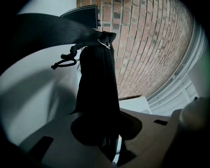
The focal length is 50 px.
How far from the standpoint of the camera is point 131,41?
27.6cm

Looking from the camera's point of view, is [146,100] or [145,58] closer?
[145,58]

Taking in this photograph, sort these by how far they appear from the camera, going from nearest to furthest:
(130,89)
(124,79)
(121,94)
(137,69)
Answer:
(137,69), (124,79), (130,89), (121,94)

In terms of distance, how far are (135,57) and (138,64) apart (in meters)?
0.095

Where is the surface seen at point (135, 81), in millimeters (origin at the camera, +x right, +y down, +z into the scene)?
(439, -28, 655)

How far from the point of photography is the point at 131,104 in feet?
3.037

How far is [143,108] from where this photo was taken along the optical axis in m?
0.868

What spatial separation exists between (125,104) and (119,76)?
0.689m

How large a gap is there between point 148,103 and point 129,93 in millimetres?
1347

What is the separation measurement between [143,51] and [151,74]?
437mm

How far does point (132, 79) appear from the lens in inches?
24.10

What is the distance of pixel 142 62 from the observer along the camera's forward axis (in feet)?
1.375

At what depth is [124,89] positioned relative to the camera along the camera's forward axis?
0.772 meters

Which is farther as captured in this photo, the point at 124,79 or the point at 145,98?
the point at 145,98

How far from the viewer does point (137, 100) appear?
0.986 m

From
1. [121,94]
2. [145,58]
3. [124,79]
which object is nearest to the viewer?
[145,58]

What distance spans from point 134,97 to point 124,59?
1082 millimetres

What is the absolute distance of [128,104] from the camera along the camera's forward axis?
0.937m

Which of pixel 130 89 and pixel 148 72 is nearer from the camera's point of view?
pixel 148 72

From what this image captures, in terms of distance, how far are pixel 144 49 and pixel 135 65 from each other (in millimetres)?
174

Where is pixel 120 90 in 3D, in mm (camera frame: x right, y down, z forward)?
(248, 108, 785)

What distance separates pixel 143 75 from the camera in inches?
22.16

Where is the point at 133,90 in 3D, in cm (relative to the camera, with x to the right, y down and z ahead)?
(52.0, 12.3, 84.7)
